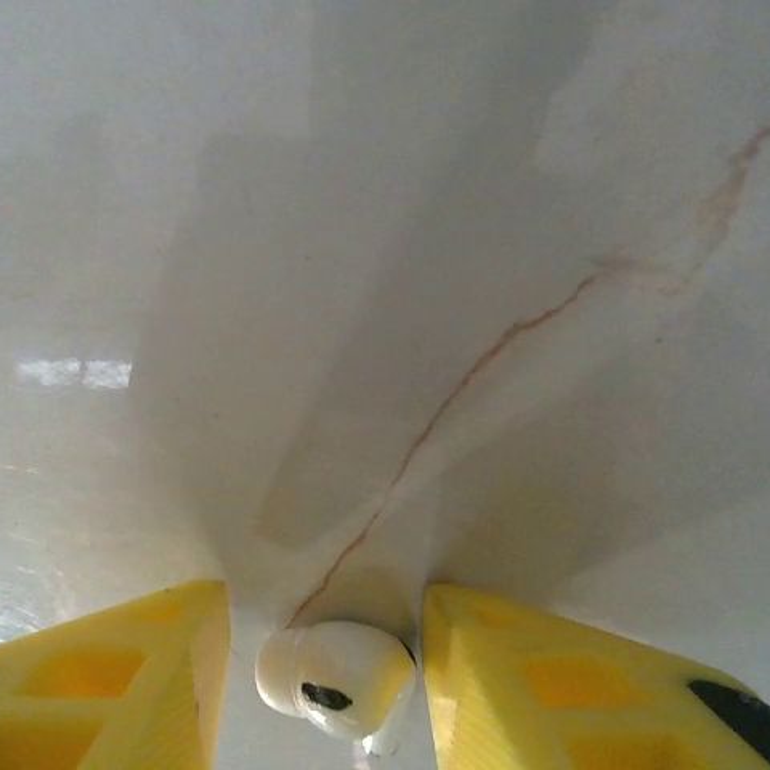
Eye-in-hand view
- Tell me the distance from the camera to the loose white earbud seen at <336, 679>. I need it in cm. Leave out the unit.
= 8.6
